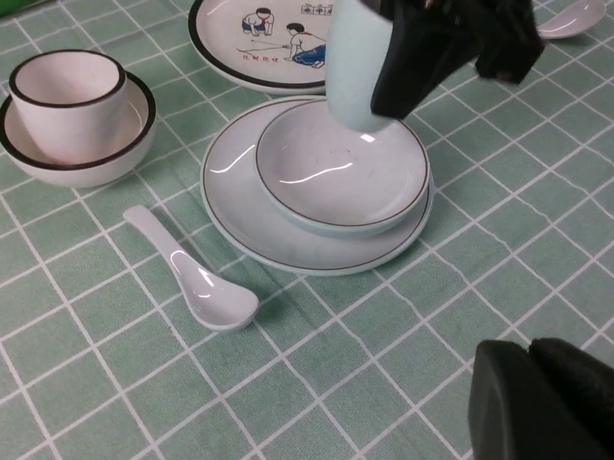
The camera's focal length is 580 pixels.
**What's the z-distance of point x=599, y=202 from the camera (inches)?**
19 inches from the camera.

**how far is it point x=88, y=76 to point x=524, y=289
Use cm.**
36 centimetres or so.

